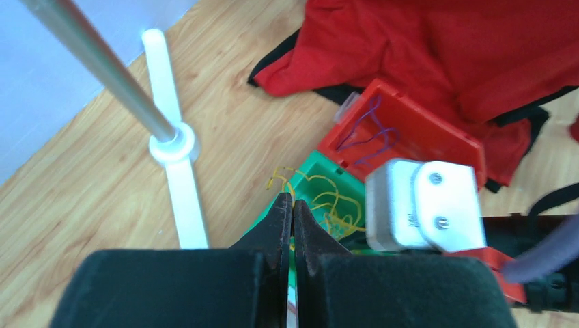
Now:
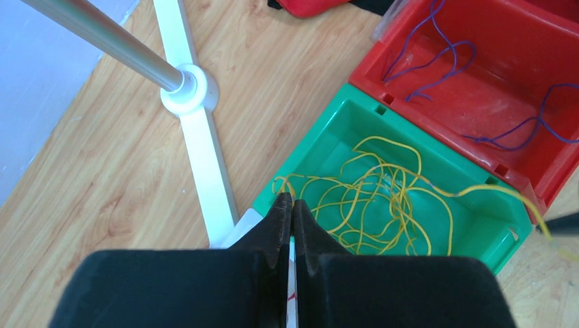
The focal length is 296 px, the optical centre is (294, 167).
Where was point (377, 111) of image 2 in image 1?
[337, 171]
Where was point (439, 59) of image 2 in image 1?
[375, 138]
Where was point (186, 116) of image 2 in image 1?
[173, 164]
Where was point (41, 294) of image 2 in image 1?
out of view
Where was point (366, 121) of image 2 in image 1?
[325, 180]
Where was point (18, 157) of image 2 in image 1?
out of view
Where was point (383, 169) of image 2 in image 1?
[336, 217]
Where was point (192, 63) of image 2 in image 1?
[181, 120]
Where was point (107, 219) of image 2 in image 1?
[73, 259]
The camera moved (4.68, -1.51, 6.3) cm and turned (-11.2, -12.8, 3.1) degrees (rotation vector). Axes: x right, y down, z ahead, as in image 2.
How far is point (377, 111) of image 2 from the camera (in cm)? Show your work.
Match in image 1: (337, 171)
Lens distortion: small
Corrected for the turn = (337, 171) rotated by (11.2, 12.8, -3.1) degrees = (408, 106)
Parallax in x = 408 - 377 = 31 px
Pixels from centre = 408 - 294 = 114 px
Depth = (focal length · move right - pixels from centre · move ahead) / parallax = (296 · 4.68 - 114 · 6.3) / 31 = (1385.28 - 718.2) / 31 = 667.08 / 31 = 21.5 cm
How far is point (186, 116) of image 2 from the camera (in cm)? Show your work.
Match in image 1: (173, 164)
Lens distortion: small
Corrected for the turn = (173, 164) rotated by (11.2, 12.8, -3.1) degrees = (242, 112)
Parallax in x = 242 - 186 = 56 px
Pixels from centre = 242 - 294 = -52 px
Depth = (focal length · move right - pixels from centre · move ahead) / parallax = (296 · 4.68 - (-52) · 6.3) / 56 = (1385.28 - (-327.6)) / 56 = 1712.88 / 56 = 30.6 cm
